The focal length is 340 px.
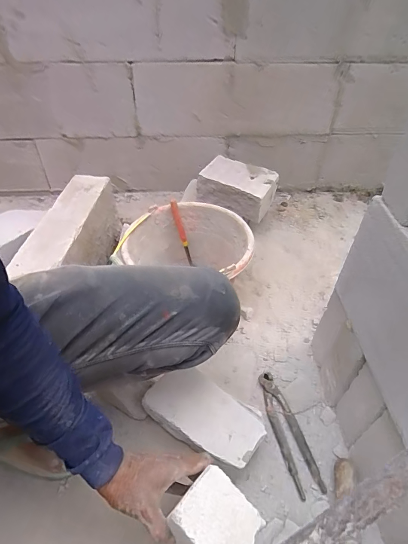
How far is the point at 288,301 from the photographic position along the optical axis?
2.777ft

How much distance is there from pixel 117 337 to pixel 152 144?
0.807 m

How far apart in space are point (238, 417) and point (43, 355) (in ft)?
1.134

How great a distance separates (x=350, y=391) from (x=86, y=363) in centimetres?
44.3

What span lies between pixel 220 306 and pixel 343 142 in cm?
85.8

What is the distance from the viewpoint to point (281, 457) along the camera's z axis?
0.599 meters

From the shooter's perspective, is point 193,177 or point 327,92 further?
point 193,177

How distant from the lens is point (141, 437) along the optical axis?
625mm

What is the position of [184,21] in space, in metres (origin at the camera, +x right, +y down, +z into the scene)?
(-0.049, -0.632, 0.860)

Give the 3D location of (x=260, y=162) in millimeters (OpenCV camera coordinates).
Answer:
(185, -362, 1123)

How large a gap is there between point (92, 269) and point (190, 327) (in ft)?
0.525

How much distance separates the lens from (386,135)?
1034 millimetres

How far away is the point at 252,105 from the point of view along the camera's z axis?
3.223 ft

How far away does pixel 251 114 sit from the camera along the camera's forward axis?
1002 mm

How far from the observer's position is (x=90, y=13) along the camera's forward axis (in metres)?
0.857

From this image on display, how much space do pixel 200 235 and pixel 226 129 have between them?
393 mm

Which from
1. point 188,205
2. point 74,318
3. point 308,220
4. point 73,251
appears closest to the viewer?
point 74,318

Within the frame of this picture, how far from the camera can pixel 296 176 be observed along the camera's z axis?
116.4 cm

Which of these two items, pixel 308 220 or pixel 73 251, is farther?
pixel 308 220

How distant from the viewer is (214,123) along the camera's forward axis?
1.024 metres

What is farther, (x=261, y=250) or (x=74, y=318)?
(x=261, y=250)

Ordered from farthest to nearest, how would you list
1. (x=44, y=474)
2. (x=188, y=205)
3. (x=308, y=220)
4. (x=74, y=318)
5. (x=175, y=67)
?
(x=308, y=220) > (x=175, y=67) > (x=188, y=205) > (x=44, y=474) > (x=74, y=318)

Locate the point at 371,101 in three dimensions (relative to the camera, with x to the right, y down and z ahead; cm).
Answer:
(49.0, -49.9, 99.5)
